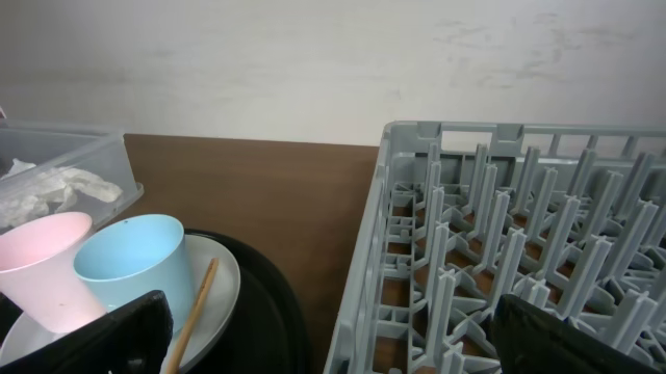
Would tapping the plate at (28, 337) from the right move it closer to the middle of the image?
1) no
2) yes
1)
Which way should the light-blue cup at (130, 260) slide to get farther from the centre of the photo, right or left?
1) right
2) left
2)
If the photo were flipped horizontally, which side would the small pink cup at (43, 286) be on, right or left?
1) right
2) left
1)
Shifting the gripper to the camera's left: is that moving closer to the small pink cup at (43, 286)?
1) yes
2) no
1)
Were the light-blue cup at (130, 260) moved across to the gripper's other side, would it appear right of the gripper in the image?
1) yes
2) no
1)
